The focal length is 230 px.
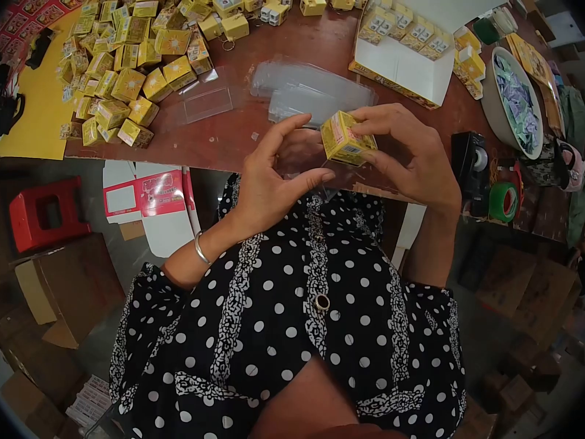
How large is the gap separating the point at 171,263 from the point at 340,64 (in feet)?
1.51

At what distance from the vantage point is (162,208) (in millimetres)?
776

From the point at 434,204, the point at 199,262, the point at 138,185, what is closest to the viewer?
the point at 434,204

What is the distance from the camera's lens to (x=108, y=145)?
32.8 cm

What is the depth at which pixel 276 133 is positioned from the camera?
0.747 ft

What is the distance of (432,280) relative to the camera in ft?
1.02

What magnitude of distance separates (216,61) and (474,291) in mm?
1895

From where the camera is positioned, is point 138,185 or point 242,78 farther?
point 138,185

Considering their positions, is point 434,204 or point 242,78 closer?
point 434,204

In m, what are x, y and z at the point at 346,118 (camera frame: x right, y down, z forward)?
(0.060, -0.111, 0.226)

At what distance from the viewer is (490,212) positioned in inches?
17.45

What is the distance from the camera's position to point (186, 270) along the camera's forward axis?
0.975 ft

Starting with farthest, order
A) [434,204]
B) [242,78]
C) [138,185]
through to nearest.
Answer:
[138,185] > [242,78] > [434,204]

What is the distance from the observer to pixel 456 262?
3.609 ft

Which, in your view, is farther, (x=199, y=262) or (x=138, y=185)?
(x=138, y=185)

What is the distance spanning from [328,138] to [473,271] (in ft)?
5.03

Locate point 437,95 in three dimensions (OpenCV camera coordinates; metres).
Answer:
(0.328, -0.272, 0.371)

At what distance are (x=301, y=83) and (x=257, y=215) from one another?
252mm

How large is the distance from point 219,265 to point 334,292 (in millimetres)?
127

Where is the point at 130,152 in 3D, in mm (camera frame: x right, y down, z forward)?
(-311, -127, 340)

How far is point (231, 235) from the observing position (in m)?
0.27

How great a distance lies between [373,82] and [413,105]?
3.90 inches

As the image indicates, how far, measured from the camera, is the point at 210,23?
10.90 inches
